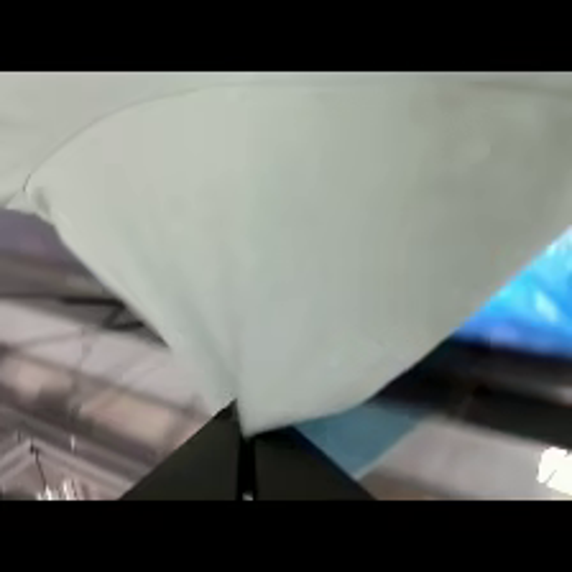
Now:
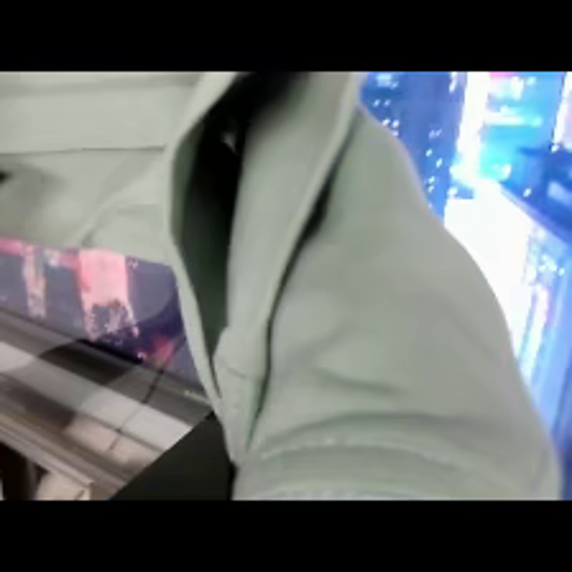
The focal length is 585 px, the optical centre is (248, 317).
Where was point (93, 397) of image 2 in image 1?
out of view
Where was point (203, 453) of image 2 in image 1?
on the gripper
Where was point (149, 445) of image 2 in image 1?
[59, 359]
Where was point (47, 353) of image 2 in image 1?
out of view
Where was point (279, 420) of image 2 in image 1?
moved
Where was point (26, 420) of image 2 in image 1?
out of view
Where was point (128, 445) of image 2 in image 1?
[38, 364]
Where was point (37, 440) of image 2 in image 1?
out of view
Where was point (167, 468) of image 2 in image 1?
on the gripper
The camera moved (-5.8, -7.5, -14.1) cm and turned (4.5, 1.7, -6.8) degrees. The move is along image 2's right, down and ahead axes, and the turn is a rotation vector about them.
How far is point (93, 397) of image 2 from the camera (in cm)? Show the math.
Same point in image 1: out of view, so can't triangulate
Depth by eye ≈ 58.5 cm
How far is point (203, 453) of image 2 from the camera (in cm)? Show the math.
Same point in image 1: it moves with the camera, so can't triangulate
Depth by eye ≈ 14.7 cm
